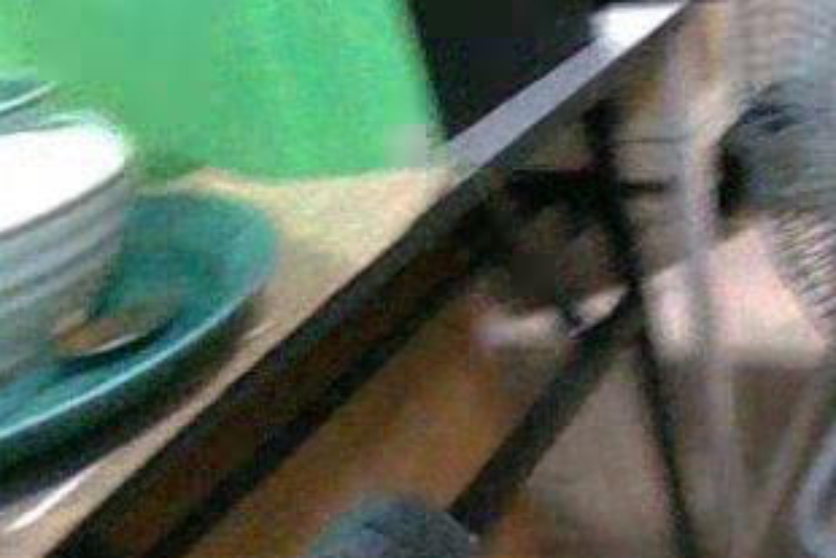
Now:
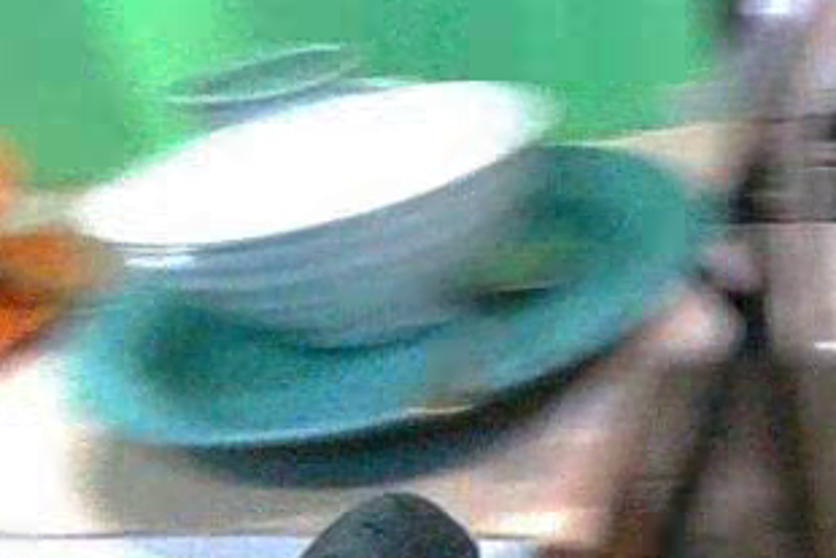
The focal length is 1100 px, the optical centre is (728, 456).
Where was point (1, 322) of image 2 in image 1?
out of view
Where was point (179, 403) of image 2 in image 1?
out of view
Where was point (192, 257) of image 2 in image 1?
out of view
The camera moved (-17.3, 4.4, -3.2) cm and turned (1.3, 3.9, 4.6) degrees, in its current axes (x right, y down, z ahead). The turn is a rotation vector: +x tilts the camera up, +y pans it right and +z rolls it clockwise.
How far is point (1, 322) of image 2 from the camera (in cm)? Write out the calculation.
In image 1: out of view, so can't triangulate
Estimated depth ≈ 45.4 cm
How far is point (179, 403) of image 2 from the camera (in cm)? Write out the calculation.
In image 1: out of view, so can't triangulate
Estimated depth ≈ 36.4 cm
